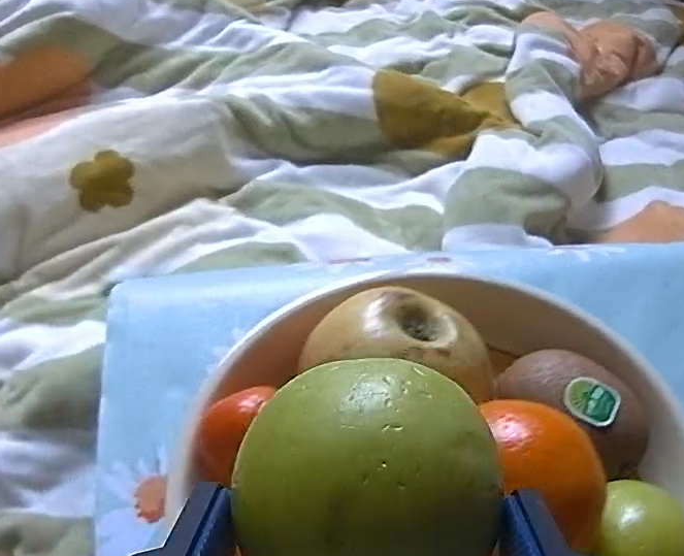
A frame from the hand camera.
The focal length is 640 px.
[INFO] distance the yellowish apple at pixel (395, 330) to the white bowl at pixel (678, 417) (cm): 12.1
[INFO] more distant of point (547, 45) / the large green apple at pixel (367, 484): point (547, 45)
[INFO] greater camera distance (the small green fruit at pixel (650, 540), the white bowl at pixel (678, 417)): white bowl
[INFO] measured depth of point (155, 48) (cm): 75.5
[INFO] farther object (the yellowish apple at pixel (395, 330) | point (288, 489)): yellowish apple at pixel (395, 330)
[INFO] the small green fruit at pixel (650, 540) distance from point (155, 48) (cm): 77.3
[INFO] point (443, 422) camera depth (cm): 10.4
